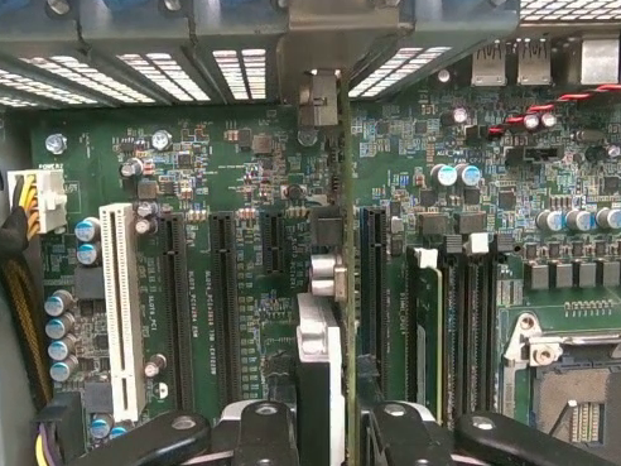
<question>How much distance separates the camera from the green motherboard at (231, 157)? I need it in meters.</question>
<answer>0.201 m</answer>
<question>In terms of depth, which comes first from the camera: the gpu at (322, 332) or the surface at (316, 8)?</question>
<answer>The surface at (316, 8)</answer>
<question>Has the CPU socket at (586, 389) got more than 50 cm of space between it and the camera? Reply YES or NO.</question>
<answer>NO</answer>
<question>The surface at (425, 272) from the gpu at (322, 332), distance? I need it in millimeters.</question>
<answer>73 mm</answer>
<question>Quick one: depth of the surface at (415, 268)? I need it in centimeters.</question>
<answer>20.3 cm</answer>
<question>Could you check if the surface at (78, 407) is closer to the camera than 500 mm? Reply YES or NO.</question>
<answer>YES</answer>
